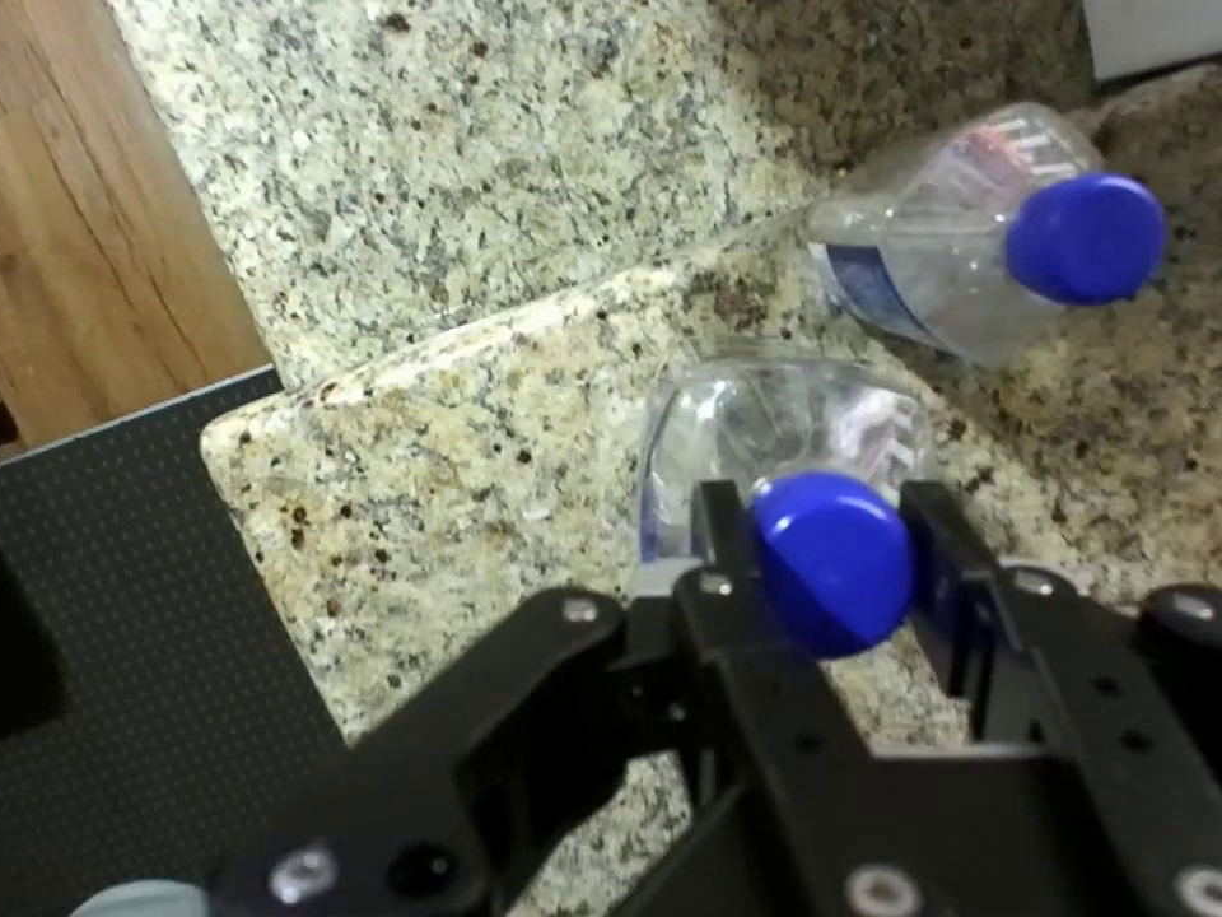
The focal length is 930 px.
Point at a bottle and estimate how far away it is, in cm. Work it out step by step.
Pixel: (978, 233)
Edge pixels: (935, 136), (1038, 337)
Span in pixels = √((1038 − 935)² + (337 − 136)²) = 226 px
True span ≈ 6.2 cm
Depth = focal length × true span / span in pixels = 930 × 6.2 / 226 = 25.5 cm
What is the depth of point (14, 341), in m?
1.259
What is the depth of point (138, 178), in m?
1.208
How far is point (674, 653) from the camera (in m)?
0.121
